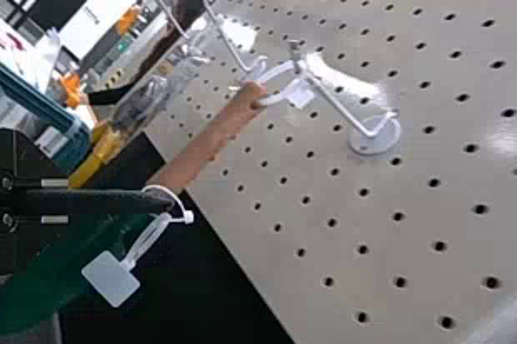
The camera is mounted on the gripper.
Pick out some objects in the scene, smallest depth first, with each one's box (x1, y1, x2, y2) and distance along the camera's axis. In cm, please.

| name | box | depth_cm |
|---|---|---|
| white zip tie tag | [287, 87, 315, 110] | 22.5 |
| white metal pegboard hook | [289, 40, 402, 155] | 25.4 |
| yellow plastic tool | [68, 122, 122, 189] | 34.1 |
| white metal pegboard hook | [203, 0, 267, 75] | 38.3 |

